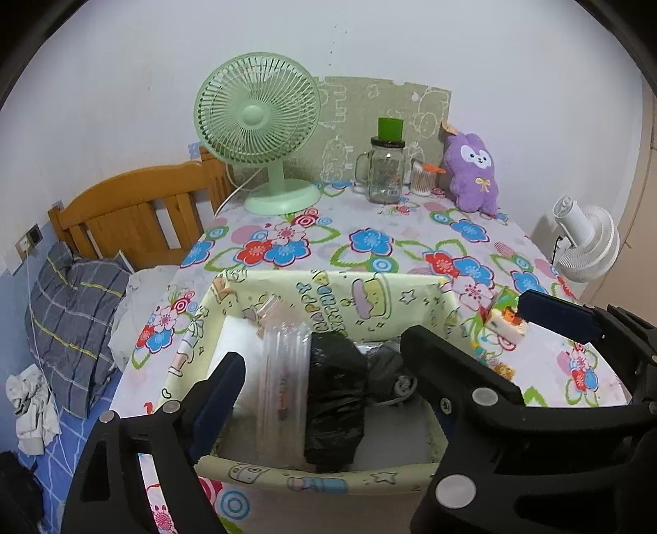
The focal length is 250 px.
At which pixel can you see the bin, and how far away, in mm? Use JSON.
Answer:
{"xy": [329, 288], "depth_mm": 203}

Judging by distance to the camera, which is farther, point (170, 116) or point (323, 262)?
point (170, 116)

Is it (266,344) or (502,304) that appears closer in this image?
(266,344)

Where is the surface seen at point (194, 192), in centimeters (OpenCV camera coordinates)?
(-39.3, -27.2, 61.0)

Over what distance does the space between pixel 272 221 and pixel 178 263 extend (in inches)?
18.71

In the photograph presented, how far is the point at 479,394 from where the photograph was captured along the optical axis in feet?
0.17

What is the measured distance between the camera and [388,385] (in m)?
0.18

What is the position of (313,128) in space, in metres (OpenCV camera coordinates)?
(-0.031, -0.272, 0.373)

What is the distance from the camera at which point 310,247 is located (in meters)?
0.40

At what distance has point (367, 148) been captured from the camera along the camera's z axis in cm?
56.3

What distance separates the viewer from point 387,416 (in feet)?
0.64

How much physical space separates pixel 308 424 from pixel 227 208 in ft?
1.68

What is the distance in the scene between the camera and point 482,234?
436 millimetres

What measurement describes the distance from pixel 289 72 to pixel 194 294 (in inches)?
14.52

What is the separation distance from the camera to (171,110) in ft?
1.45

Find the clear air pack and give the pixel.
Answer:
[283,394]

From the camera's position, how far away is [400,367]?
0.19 metres

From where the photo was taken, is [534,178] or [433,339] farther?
[534,178]

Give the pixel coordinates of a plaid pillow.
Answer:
[70, 312]

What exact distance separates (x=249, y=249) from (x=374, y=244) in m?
0.21
